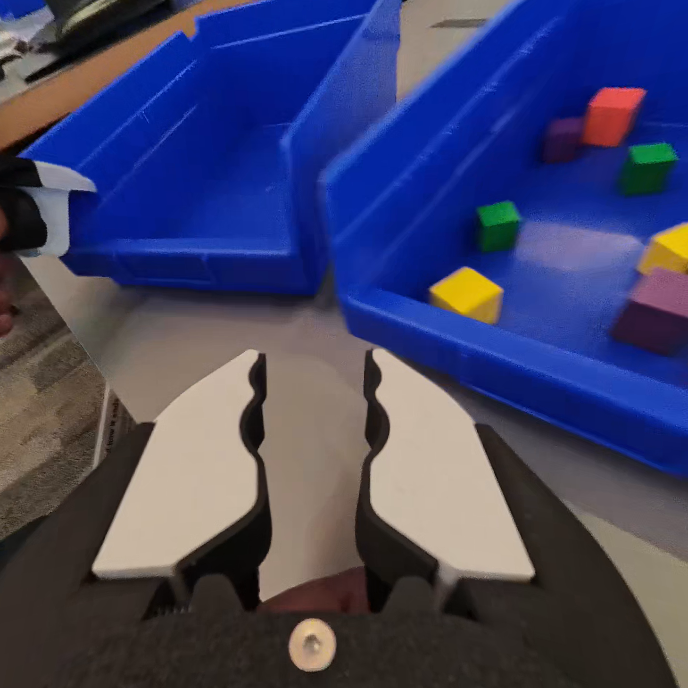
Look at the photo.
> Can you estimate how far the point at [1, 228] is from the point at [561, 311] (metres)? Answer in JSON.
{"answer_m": 0.327}
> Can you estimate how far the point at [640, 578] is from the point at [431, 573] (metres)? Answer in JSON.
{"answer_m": 0.128}
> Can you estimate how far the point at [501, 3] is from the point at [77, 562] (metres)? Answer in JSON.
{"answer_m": 0.733}
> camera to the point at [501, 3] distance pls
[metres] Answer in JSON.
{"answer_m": 0.562}
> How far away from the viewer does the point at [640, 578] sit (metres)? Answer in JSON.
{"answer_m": 0.137}
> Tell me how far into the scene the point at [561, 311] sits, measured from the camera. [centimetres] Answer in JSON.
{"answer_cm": 21.9}
